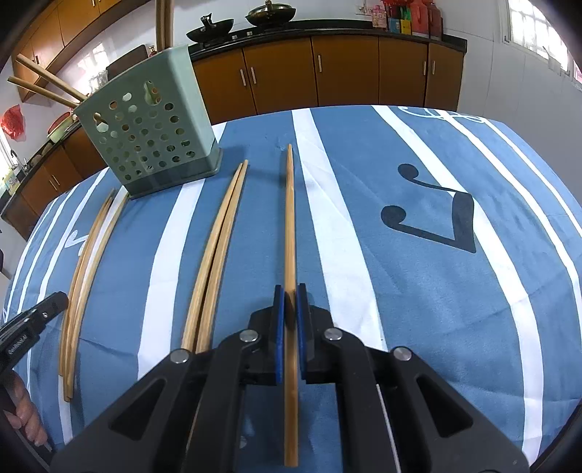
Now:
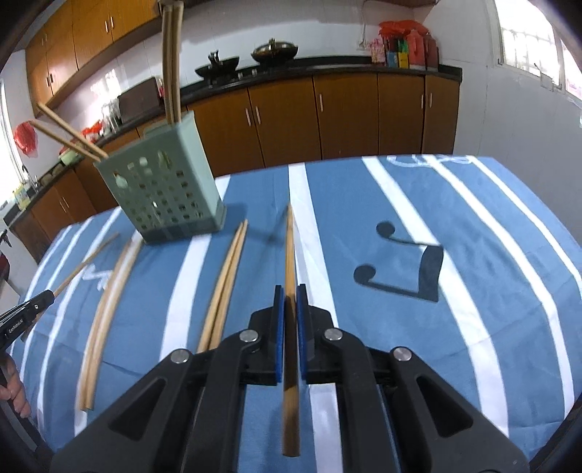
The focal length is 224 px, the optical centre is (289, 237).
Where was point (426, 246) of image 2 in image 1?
[455, 191]
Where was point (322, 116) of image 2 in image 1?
[320, 77]
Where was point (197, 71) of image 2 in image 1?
[189, 35]
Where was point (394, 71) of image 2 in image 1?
[396, 36]
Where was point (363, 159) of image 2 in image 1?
[373, 106]
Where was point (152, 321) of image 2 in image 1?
[134, 284]
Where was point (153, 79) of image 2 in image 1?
[142, 47]
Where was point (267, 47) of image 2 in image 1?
[264, 9]
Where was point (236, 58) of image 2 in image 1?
[231, 20]
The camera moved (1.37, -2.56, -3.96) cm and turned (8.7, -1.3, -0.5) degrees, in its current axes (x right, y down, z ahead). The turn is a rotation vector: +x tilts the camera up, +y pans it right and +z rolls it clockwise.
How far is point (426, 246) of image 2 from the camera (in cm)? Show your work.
In image 1: (455, 191)
Lens distortion: too large to triangulate
Depth by eye ≈ 20.7 cm
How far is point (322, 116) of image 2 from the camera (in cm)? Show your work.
In image 1: (320, 77)
Lens distortion: too large to triangulate
Depth by eye ≈ 121.5 cm
